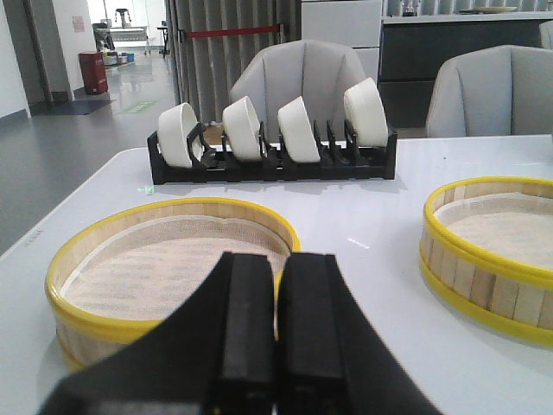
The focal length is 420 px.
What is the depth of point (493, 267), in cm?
35.1
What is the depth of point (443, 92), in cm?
100.2
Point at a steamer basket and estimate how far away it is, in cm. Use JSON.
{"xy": [144, 241], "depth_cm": 47.2}
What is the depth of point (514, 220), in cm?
49.1
